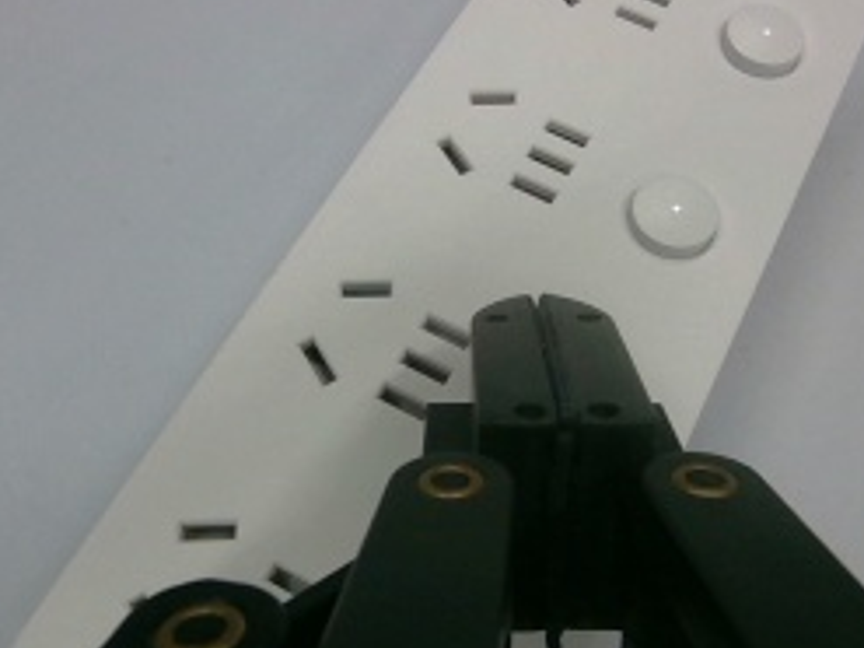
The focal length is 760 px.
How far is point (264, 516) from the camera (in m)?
0.110
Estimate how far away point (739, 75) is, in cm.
14.0
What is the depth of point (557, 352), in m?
0.096
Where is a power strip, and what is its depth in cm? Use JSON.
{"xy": [582, 162], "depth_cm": 13.3}
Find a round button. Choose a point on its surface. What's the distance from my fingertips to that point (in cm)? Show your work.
Where the fingertips would meet: at (516, 366), depth ≈ 10.8 cm
Round button: at (764, 40), depth ≈ 14.1 cm
Ahead = object depth - fingertip depth = 14.1 - 10.8 = 3.3 cm
Right of the fingertips ≈ 4.8 cm
Down from the fingertips ≈ -6.2 cm
Straight-line distance = √(ahead² + right² + down²) = √(3.3² + 4.8² + (-6.2)²) = 8.5 cm
